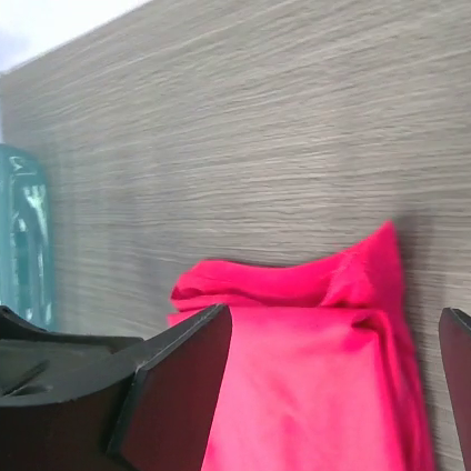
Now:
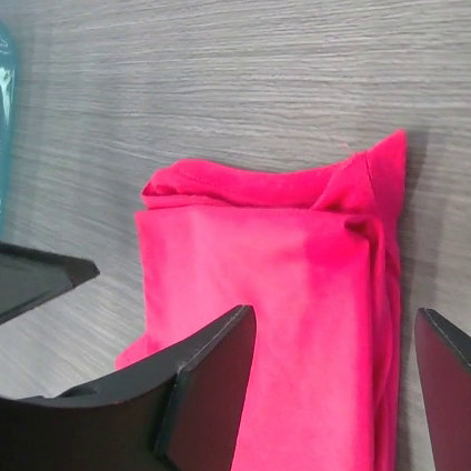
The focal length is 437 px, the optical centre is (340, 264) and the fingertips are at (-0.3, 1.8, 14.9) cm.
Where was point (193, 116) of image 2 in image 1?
[204, 219]
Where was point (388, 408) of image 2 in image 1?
out of view
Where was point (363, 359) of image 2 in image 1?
[392, 437]
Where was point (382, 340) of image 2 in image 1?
[407, 419]
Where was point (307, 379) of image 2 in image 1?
[345, 461]
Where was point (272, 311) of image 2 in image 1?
[303, 400]
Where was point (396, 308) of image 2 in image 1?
[415, 384]
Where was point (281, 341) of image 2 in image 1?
[316, 428]
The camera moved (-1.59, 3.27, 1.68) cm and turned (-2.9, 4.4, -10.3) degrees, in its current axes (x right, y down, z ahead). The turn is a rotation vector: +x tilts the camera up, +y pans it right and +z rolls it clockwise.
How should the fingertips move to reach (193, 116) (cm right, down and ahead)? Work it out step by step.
In image 1: (204, 219)
Lens distortion: small
Corrected for the turn = (204, 219) rotated by (2.9, -4.4, 10.3) degrees = (178, 168)
Shift in y = 168 − 116 = 52 px
Pixels from centre = 168 − 264 = -96 px
Depth = (focal length × move down − pixels from centre × move ahead) / shift = (437 × 3.27 − (-96) × 1.68) / 52 = (1428.99 − (-161.28)) / 52 = 1590.27 / 52 = 30.6 cm
Right of the camera ≈ -10.4 cm
Down from the camera ≈ -10.5 cm
From the fingertips = (right, down, depth) − fingertips = (-10.4, -10.5, 30.6) − (-0.3, 1.8, 14.9) = (-10.1, -12.3, 15.7) cm
If I closed now, would that point be between the fingertips? no
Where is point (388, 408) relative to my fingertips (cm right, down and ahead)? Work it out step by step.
In image 1: out of view, so can't triangulate
Depth by eye ≈ 21.6 cm
Right of the camera = (x − centre x) × depth / focal length = (388 − 340) × 21.6 / 437 = 2.4 cm
Down from the camera = (y − centre y) × depth / focal length = (408 − 264) × 21.6 / 437 = 7.1 cm
From the fingertips = (right, down, depth) − fingertips = (2.4, 7.1, 21.6) − (-0.3, 1.8, 14.9) = (2.7, 5.3, 6.7) cm
If I closed now, would that point be between the fingertips? no
